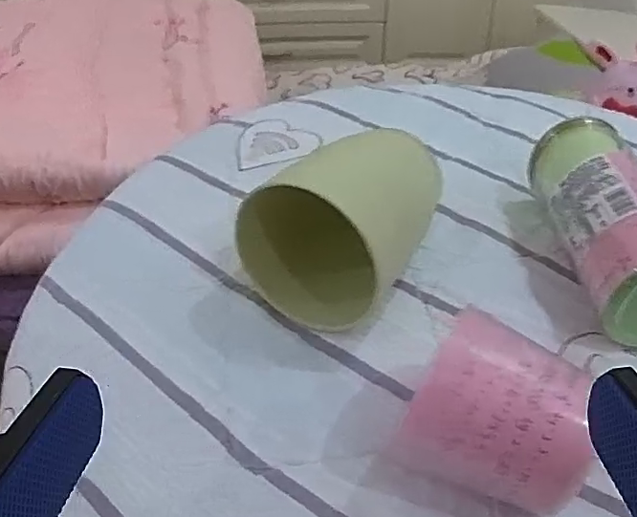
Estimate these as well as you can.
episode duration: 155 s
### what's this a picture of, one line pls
A gripper's view of a few green and pink cups and containers lying on a striped, cloth-covered round table.

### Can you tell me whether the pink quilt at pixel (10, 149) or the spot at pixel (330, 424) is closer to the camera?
the spot at pixel (330, 424)

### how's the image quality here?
Slightly soft, but usable

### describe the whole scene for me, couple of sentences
A round surface with a white and grey striped cover holds a pale green cup on its side, a translucent pink cylindrical item with printed text, and a green and pink container with a barcode label. Pink quilted bedding is behind it on the left, with pale cabinet or drawer fronts at the back and part of a pink toy at the right edge. Two blue gripper fingertips show at the lower left and right edges.

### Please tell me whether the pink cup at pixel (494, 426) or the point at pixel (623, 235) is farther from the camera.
the point at pixel (623, 235)

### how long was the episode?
155 s

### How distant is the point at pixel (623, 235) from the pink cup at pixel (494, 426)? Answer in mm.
127 mm

